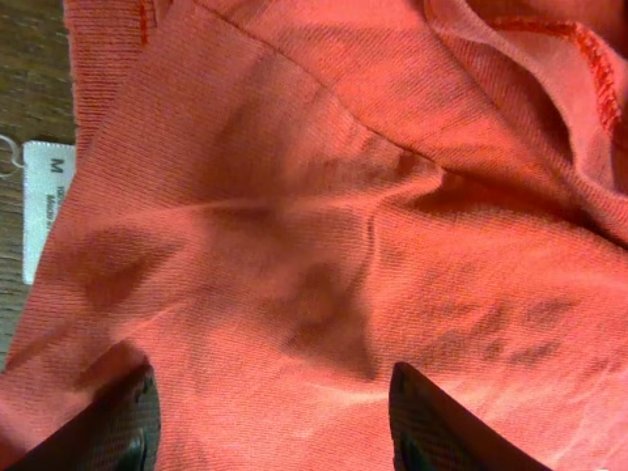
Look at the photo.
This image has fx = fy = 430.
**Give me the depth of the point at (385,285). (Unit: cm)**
11.4 cm.

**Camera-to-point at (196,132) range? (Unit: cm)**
9.4 cm.

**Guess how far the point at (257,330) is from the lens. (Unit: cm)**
10.5 cm.

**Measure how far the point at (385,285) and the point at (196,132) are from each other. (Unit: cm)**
6.1 cm.

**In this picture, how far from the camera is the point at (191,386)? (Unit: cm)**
10.5 cm.

